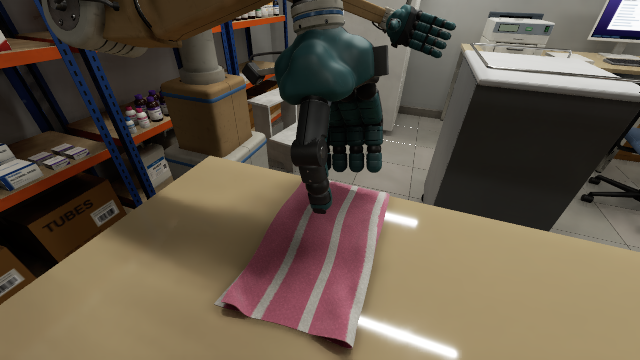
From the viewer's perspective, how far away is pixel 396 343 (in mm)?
258

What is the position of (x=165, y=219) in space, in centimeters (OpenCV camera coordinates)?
(-22.8, 5.8, 39.0)

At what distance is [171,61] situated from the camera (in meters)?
1.94

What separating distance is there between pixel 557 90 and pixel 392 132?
6.092 feet

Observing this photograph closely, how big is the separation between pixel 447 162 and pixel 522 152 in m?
0.25

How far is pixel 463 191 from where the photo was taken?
3.651ft

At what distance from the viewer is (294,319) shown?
0.892 ft

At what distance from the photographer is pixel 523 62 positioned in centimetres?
107.2

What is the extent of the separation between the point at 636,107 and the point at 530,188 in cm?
36.2

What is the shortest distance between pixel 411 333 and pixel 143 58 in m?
2.15

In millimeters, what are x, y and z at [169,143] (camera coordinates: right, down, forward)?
(-971, -235, 1707)

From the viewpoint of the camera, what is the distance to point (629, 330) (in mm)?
274

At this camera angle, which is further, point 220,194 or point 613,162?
point 613,162

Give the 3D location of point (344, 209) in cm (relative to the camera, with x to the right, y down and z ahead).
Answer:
(3.8, 4.6, 41.4)

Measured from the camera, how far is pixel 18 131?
125.0 centimetres

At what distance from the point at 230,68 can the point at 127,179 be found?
1.02 meters

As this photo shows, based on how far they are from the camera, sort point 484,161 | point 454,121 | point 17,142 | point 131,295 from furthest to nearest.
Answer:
1. point 17,142
2. point 454,121
3. point 484,161
4. point 131,295

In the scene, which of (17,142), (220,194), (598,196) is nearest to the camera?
(220,194)

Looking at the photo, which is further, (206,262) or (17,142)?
(17,142)

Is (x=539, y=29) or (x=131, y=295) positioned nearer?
(x=131, y=295)

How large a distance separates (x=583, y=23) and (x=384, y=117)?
5.731 ft

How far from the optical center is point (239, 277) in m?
0.31

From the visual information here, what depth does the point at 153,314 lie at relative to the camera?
0.906 feet
